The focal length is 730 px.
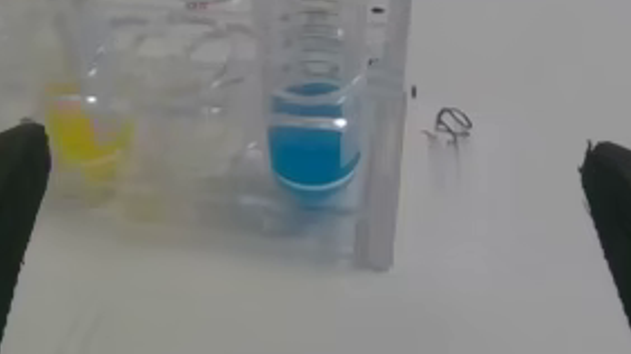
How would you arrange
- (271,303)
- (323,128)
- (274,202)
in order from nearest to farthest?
(323,128), (271,303), (274,202)

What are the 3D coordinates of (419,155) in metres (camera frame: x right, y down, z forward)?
(0.037, -0.008, 0.269)

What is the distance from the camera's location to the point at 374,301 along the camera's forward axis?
23.2cm

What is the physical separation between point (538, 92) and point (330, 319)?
0.127 m

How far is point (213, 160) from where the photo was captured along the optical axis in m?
0.262

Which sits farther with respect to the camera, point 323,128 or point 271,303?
point 271,303

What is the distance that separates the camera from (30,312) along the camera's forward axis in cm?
22.7

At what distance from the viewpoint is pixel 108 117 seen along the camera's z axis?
0.707 ft

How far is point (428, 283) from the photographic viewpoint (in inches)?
9.33

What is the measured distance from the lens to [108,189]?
25.2cm

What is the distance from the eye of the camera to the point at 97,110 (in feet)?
0.695

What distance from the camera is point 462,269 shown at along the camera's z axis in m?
0.240

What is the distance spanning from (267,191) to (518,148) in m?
0.093

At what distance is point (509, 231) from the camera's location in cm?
24.9

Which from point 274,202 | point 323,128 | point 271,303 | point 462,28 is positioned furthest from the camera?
point 462,28

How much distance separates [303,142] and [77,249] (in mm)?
90

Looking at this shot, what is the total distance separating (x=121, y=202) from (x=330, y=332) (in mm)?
87

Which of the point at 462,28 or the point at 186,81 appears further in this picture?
the point at 462,28

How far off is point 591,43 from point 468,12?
0.167 feet

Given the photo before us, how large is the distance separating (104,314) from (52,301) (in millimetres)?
18

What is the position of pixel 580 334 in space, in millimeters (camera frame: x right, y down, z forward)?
(80, 48, 227)

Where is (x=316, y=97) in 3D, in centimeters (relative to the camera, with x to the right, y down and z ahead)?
(0.0, -2.2, 20.0)

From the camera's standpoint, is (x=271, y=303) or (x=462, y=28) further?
(x=462, y=28)
